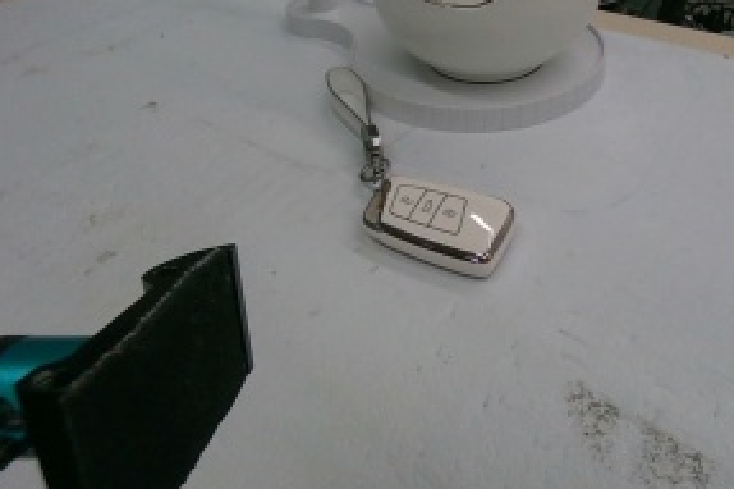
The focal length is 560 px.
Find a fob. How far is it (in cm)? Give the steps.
Location: (441, 224)
Opposite edges: (371, 199), (507, 245)
Size in the image = sqrt((507 - 371)^2 + (245 - 199)^2) = 144 px
True size: about 6.4 cm
Depth = focal length * true size / size in the image = 560 * 6.4 / 144 = 24.9 cm
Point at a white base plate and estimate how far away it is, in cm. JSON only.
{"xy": [428, 101], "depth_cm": 31.8}
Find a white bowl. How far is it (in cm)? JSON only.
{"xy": [474, 26], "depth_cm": 28.0}
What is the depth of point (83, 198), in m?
0.29
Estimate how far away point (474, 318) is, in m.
0.22
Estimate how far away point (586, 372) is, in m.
0.20
